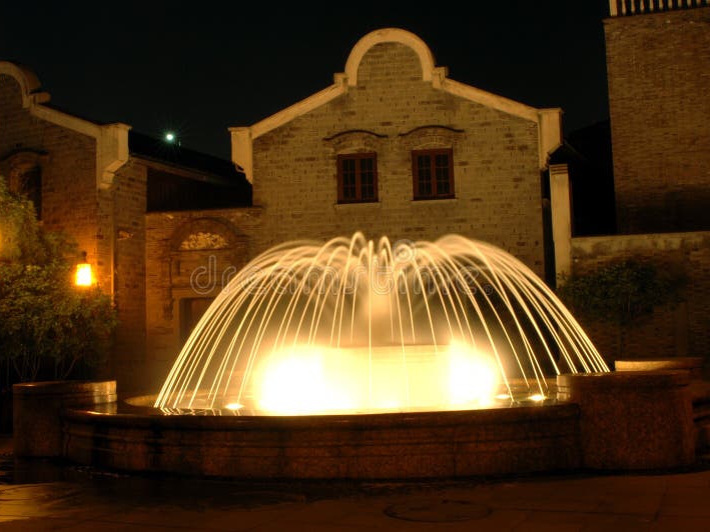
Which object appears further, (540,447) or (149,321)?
(149,321)

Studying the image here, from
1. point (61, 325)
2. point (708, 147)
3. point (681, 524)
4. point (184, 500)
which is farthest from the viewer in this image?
point (708, 147)

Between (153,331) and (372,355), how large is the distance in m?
14.7

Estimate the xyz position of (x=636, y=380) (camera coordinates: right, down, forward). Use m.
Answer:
(2.86, 1.16, 8.94)

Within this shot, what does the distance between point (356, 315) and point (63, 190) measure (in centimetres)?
985

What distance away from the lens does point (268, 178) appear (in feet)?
84.8

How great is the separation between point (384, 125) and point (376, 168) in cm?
126

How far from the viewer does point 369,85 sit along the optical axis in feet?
83.4

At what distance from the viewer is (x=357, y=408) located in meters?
11.7

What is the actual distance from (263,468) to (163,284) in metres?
17.9

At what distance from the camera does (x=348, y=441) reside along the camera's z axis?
28.7 ft

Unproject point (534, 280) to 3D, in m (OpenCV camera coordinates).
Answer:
(4.80, 0.39, 23.53)

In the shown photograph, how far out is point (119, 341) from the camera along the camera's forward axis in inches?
999

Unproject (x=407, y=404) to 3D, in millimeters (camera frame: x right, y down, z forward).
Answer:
(749, 1995, 12615)

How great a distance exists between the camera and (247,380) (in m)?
20.1

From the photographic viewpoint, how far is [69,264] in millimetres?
21659

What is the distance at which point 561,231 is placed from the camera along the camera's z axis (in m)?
23.4

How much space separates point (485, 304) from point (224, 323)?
7.67 metres

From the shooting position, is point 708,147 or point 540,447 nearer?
point 540,447

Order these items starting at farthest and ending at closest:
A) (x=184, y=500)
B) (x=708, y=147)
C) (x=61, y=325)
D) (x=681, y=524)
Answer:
(x=708, y=147)
(x=61, y=325)
(x=184, y=500)
(x=681, y=524)

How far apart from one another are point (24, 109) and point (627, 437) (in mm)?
22440

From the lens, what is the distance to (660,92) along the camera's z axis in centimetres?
2529

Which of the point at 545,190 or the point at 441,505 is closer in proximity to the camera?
the point at 441,505
